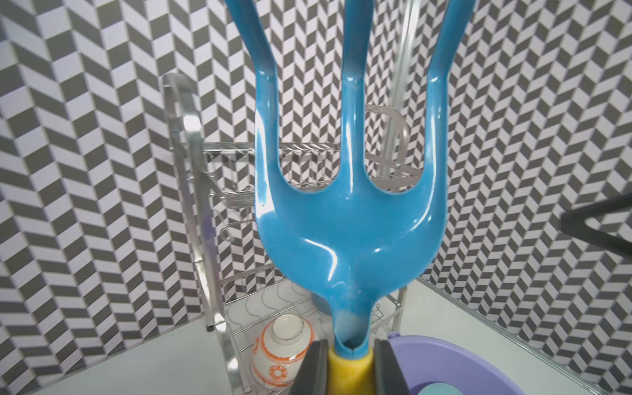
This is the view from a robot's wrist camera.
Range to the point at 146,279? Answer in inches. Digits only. 17.5
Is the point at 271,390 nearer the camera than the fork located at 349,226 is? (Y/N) N
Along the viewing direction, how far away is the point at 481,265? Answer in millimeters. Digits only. 589
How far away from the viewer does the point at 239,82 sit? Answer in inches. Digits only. 17.4
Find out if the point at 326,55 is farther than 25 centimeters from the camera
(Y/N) Y
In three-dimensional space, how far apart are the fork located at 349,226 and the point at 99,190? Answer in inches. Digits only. 17.1
